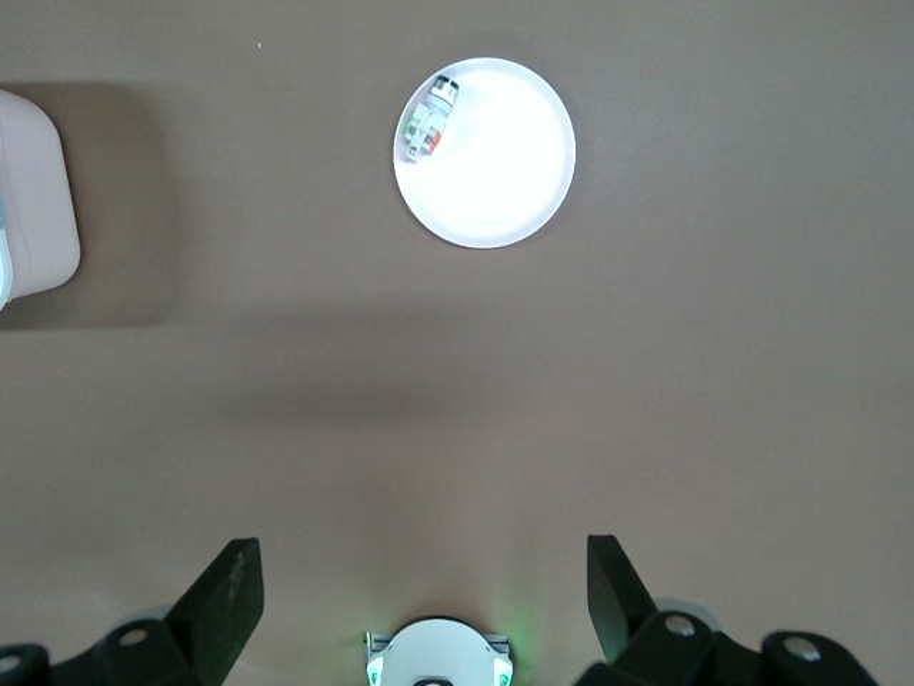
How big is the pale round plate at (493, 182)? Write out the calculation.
Physical size ≈ 18.4 cm
Opposite edges: (484, 59), (484, 247)
Apparent size = 247 - 59 = 188 px
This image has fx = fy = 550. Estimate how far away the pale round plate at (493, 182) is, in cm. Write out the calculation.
Depth = focal length × physical size / apparent size = 550 × 18.4 / 188 = 53.8 cm
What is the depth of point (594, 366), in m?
0.620
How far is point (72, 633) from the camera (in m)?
0.722
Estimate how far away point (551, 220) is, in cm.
58.5
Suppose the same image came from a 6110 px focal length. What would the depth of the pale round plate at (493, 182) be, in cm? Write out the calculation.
Depth = focal length × physical size / apparent size = 6110 × 18.4 / 188 = 598.0 cm
